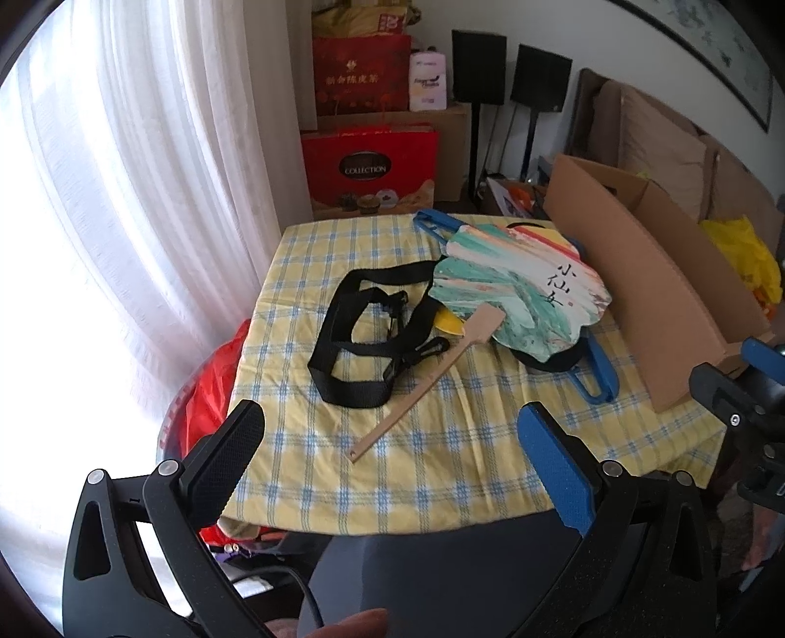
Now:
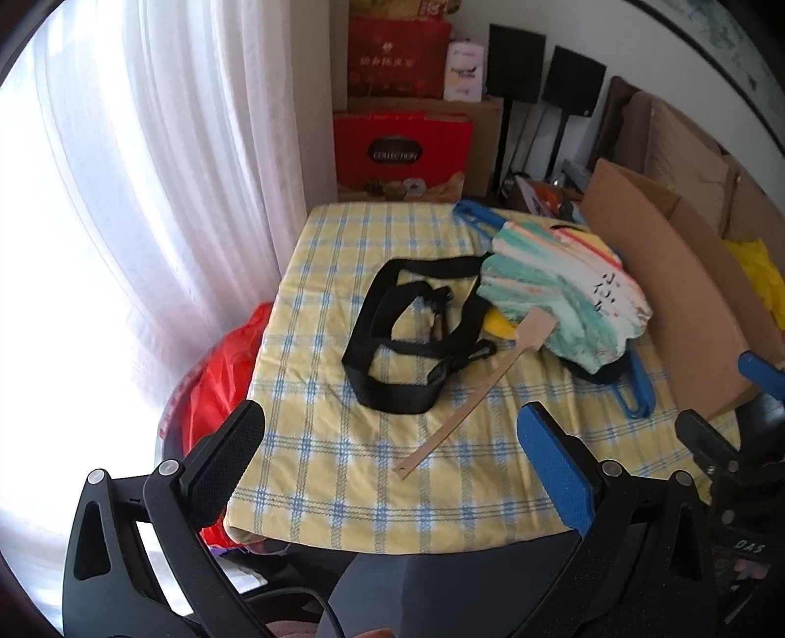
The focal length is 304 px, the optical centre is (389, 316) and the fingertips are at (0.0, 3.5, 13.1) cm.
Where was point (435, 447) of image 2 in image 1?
[382, 434]
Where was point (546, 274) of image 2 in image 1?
[498, 271]
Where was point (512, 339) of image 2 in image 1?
[462, 334]
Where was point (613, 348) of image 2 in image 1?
[566, 336]
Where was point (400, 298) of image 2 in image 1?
[354, 304]
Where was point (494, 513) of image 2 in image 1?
[447, 496]
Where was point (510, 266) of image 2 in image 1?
[461, 267]
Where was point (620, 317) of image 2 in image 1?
[575, 306]
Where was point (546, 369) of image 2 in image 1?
[499, 361]
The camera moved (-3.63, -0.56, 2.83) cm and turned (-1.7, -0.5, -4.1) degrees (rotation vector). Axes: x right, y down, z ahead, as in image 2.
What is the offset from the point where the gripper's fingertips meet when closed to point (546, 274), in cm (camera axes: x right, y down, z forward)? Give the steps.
Same point in image 1: (498, 271)
Lens distortion: too large to triangulate
Depth by eye ≈ 26.9 cm
Right of the camera ≈ 15.4 cm
Down from the camera ≈ -4.2 cm
From the fingertips = (right, down, depth) − fingertips = (15.4, -4.2, 26.9) − (0.0, 3.5, 13.1) = (15.4, -7.7, 13.8) cm
Would the fingertips close on that exact spot? no
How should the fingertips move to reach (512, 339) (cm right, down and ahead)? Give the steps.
Same point in image 1: (462, 334)
Lens distortion: too large to triangulate
Depth by eye ≈ 23.6 cm
Right of the camera ≈ 10.1 cm
Down from the camera ≈ 1.9 cm
From the fingertips = (right, down, depth) − fingertips = (10.1, 1.9, 23.6) − (0.0, 3.5, 13.1) = (10.1, -1.6, 10.5) cm
Would the fingertips close on that exact spot? no
